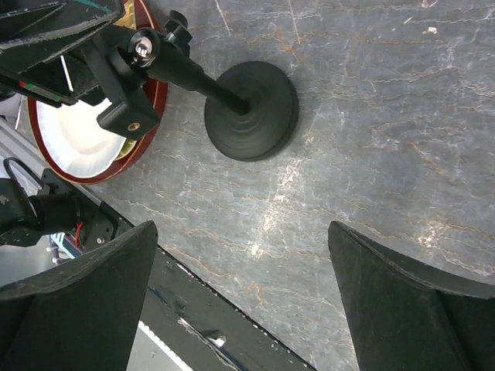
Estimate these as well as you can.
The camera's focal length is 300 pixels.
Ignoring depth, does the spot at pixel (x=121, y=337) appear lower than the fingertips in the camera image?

Yes.

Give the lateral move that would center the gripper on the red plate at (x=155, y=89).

Left 11.2 cm.

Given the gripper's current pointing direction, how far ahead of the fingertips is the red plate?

26.5 cm.

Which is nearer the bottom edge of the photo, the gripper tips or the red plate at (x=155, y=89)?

The gripper tips.

